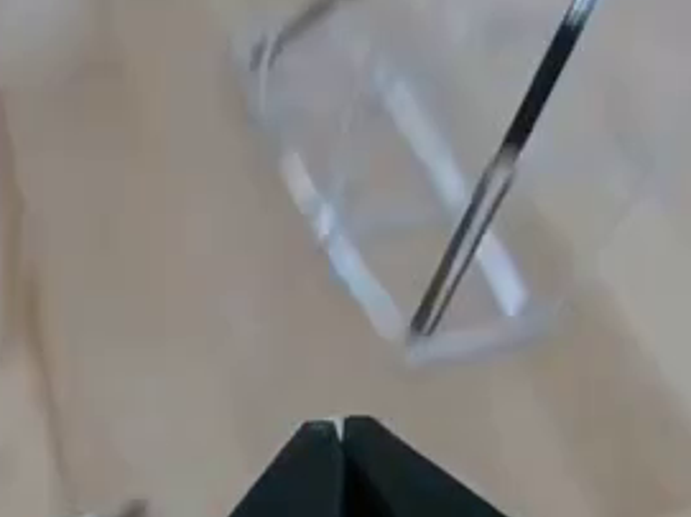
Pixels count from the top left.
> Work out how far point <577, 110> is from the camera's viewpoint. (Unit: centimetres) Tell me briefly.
Point <577, 110> appears at a camera distance of 36.7 cm.
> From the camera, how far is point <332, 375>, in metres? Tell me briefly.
Point <332, 375> appears at a camera distance of 0.246 m.
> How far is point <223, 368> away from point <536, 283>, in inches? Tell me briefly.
Taking depth into account, point <223, 368> and point <536, 283> are 4.5 in apart.
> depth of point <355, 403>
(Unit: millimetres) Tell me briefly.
The z-distance from the camera to point <355, 403> is 242 mm.
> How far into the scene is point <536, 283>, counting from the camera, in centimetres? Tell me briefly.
Point <536, 283> is at a depth of 29.1 cm.
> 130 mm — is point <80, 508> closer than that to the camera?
no
